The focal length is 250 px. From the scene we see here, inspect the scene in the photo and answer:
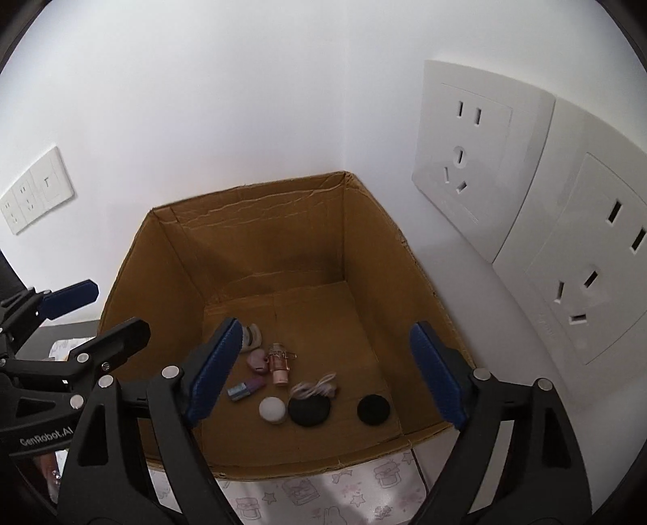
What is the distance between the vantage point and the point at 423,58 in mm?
105

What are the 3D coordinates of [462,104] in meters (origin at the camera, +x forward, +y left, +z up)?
(0.090, -0.066, 0.074)

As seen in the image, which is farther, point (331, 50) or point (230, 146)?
point (230, 146)

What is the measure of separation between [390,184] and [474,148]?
0.11 metres

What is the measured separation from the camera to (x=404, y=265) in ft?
0.66

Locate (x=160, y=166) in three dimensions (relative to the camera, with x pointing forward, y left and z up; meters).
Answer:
(0.245, 0.199, 0.112)

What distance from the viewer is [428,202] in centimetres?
15.3

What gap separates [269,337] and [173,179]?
25.9cm

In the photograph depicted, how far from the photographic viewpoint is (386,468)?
0.22 m

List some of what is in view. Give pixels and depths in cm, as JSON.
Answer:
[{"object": "black disc", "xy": [309, 411], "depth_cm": 26.4}, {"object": "white round case", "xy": [271, 409], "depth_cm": 25.6}, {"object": "rose-gold keychain", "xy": [279, 363], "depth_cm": 30.7}, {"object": "open cardboard box", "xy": [282, 250], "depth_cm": 36.4}]

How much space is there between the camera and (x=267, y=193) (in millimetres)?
297

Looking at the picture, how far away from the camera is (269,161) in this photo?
0.936 feet

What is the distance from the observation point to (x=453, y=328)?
13.9cm

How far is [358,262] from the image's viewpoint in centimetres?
32.6

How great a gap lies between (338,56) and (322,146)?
116 millimetres

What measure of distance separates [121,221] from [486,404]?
411 mm

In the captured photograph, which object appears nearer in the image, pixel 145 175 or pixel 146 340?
pixel 146 340

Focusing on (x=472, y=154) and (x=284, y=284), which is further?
(x=284, y=284)
